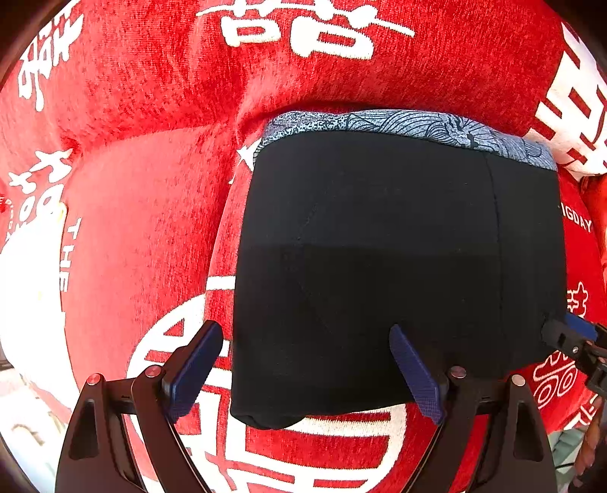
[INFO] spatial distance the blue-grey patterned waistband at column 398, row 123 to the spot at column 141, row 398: 21.6 centimetres
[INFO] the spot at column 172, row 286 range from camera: 18.4 centimetres
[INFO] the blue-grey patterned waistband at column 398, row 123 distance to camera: 14.7 centimetres
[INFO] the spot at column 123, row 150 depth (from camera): 23.7 centimetres
